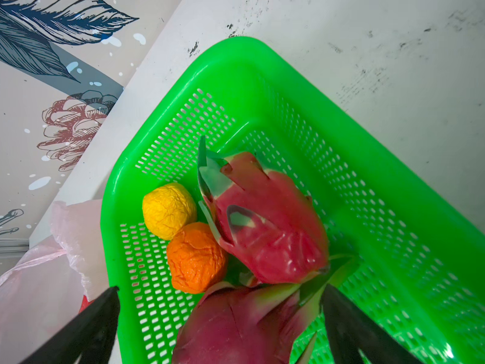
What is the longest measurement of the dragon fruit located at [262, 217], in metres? End to end, the dragon fruit located at [262, 217] spans about 0.120 metres.
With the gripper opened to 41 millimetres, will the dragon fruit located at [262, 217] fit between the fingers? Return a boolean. false
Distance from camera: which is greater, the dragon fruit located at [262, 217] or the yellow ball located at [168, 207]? In terms of distance to the camera, between the dragon fruit located at [262, 217] and the yellow ball located at [168, 207] the larger belongs to the yellow ball.
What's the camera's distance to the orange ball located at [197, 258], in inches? Relative to the camera, the orange ball located at [197, 258] sits at a depth of 8.3 inches.
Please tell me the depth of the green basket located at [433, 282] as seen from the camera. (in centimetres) The green basket located at [433, 282] appears at a camera distance of 12.8 centimetres.
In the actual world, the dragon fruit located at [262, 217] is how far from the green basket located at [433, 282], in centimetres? In the real scene, the dragon fruit located at [262, 217] and the green basket located at [433, 282] are separated by 11.2 centimetres, point to point.
